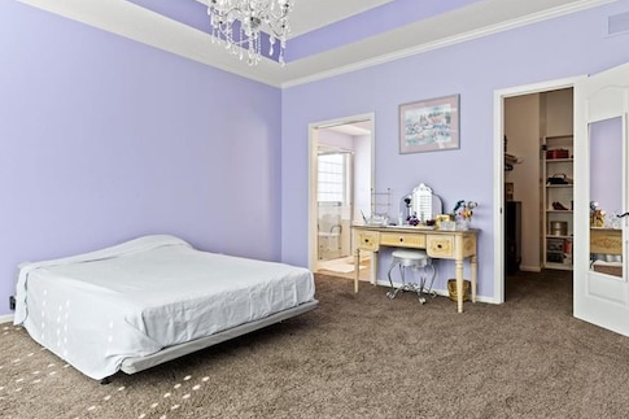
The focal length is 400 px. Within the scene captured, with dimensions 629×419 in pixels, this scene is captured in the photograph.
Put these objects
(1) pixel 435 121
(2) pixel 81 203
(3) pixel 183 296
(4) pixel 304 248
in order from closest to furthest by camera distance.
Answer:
(3) pixel 183 296, (2) pixel 81 203, (1) pixel 435 121, (4) pixel 304 248

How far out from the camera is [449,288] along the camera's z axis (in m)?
4.19

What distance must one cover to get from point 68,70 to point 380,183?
341 cm

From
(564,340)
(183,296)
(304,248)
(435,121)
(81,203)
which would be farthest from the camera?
(304,248)

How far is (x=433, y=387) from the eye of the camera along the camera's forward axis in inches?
86.6

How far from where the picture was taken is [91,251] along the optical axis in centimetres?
366

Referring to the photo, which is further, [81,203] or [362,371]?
[81,203]

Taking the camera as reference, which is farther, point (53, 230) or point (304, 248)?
point (304, 248)

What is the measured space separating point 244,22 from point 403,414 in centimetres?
249

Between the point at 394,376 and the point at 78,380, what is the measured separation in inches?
70.8

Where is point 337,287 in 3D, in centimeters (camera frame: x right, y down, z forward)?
(26, 91, 469)

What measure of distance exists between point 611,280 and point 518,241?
275cm

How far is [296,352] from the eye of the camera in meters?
2.69

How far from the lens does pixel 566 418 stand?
75.1 inches

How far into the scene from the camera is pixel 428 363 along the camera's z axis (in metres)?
2.52

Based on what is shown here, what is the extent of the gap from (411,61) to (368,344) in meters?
3.17

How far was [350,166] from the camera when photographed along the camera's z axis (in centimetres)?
816

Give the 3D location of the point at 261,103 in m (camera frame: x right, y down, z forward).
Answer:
(-0.73, -1.45, 5.41)

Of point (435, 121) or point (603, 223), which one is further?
point (435, 121)

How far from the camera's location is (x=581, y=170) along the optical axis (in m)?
3.36

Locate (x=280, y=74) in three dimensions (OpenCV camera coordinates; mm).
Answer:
(-451, -1775, 5224)

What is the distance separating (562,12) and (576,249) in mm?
2072

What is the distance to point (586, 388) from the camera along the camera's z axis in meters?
2.20
